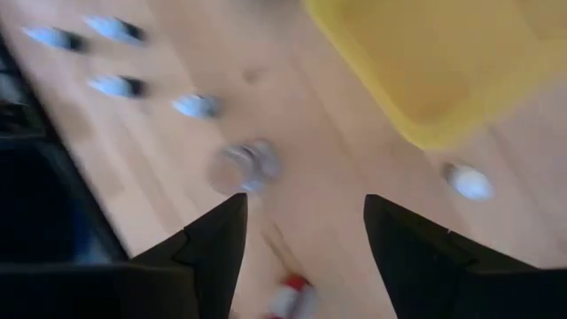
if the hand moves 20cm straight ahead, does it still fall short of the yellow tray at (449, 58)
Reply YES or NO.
NO
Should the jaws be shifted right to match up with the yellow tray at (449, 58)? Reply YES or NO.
YES
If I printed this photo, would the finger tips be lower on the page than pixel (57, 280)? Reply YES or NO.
NO
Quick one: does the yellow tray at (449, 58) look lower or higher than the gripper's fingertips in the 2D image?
higher
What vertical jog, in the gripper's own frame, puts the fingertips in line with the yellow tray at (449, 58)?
up by 5.1cm
